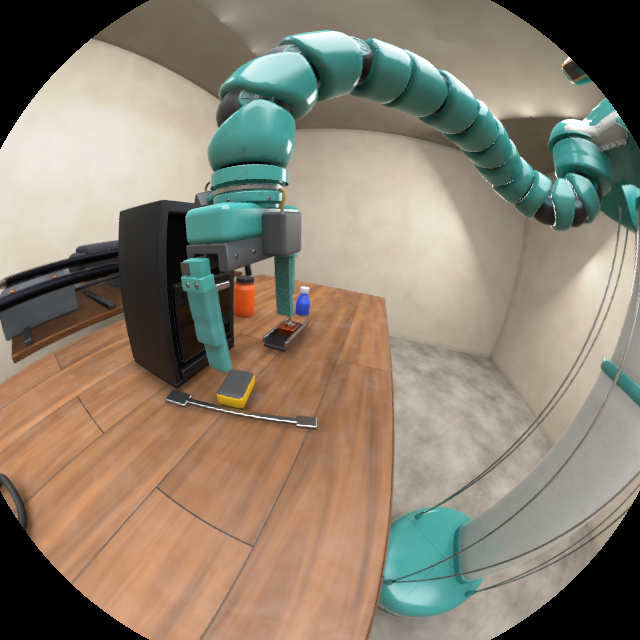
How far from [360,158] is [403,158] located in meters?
0.55

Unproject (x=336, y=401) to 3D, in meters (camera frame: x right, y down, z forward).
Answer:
(0.031, 0.153, 0.391)

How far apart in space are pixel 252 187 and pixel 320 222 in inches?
107.08

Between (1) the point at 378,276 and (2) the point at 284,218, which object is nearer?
(2) the point at 284,218

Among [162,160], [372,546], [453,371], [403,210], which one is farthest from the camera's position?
[403,210]

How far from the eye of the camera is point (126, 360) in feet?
1.19

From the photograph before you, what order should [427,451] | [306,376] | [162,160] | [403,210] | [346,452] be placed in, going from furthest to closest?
[403,210]
[162,160]
[427,451]
[306,376]
[346,452]

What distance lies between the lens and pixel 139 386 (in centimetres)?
30.8

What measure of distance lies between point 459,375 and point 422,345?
73.0 centimetres

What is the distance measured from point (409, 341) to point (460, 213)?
71.62 inches

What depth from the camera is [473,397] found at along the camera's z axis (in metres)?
1.66

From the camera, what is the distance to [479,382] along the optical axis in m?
1.91

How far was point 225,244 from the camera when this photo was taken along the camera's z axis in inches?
5.02

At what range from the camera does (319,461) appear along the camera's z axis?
0.26 meters

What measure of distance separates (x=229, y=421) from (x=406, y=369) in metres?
2.07

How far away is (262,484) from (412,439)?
134.2 centimetres

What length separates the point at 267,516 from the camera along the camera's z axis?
173 millimetres

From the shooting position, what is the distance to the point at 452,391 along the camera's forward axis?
1745 mm

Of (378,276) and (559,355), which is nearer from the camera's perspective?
(559,355)

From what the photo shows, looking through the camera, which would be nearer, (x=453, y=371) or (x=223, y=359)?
(x=223, y=359)

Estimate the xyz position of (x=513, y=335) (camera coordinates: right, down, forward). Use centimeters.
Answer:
(251.3, 20.1, 205.2)

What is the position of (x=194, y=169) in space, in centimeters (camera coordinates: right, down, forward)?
(-126.8, -152.0, 158.3)

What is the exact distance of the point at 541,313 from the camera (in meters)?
1.54
